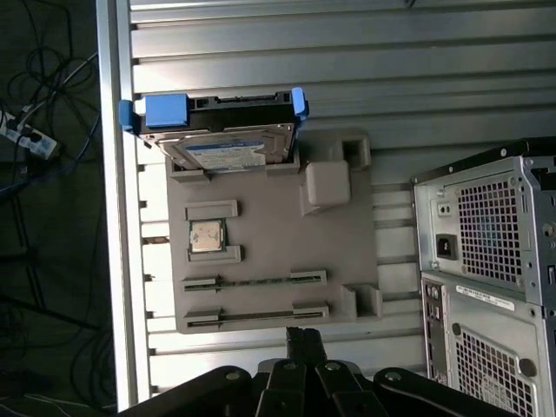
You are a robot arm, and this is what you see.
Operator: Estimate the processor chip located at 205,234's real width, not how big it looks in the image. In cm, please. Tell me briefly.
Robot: 3.5 cm
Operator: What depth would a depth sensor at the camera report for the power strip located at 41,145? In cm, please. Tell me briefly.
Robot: Roughly 116.8 cm from the viewpoint.
